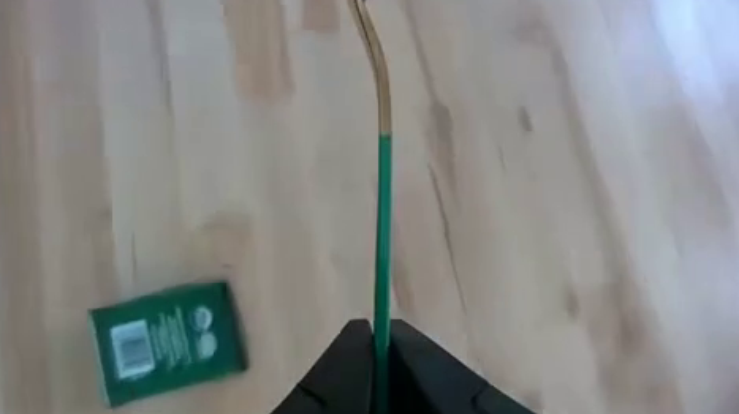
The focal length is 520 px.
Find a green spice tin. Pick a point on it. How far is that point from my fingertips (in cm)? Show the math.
Where the fingertips would meet: pixel (388, 349), depth ≈ 10.9 cm
Green spice tin: pixel (168, 343), depth ≈ 29.5 cm
Ahead = object depth - fingertip depth = 29.5 - 10.9 = 18.6 cm
Right of the fingertips ≈ -10.8 cm
Down from the fingertips ≈ 2.9 cm
Total distance = √(ahead² + right² + down²) = √(18.6² + (-10.8)² + 2.9²) = 21.7 cm
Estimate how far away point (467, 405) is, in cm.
7.0
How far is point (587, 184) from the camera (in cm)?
38.5
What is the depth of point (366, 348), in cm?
9.1
